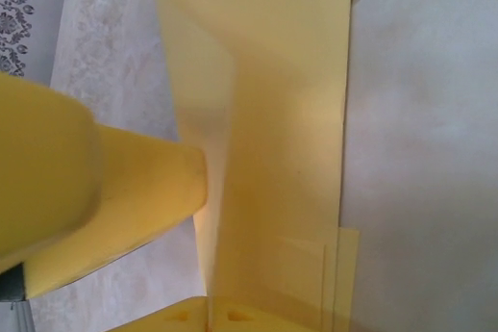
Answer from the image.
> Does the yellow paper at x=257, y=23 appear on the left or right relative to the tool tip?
right
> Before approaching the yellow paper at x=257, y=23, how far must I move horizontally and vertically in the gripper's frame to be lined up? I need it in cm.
right by 1.4 centimeters and up by 6.3 centimeters
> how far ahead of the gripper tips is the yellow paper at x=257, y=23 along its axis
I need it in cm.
around 5.5 centimeters
